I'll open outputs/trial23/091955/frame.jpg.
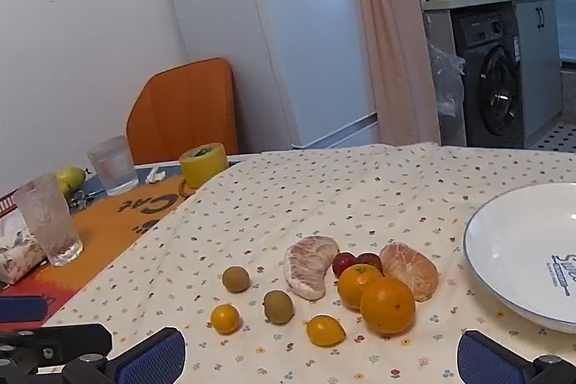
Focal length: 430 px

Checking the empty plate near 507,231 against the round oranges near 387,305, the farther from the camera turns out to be the empty plate.
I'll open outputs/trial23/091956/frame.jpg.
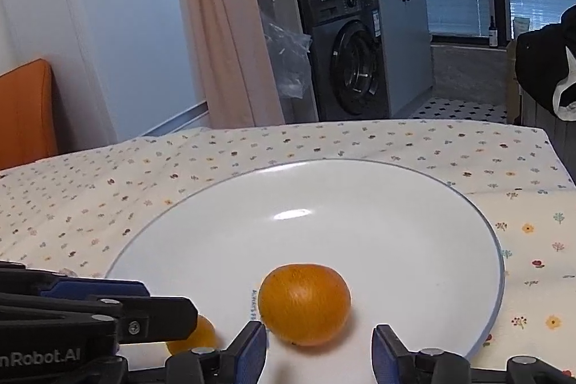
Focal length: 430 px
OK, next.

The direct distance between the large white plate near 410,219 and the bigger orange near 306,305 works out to 10.6 cm.
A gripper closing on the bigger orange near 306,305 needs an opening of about 3.9 cm.
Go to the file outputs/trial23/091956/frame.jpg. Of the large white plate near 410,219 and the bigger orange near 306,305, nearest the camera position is the bigger orange.
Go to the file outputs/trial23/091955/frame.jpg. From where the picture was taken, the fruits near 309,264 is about 40.2 cm away.
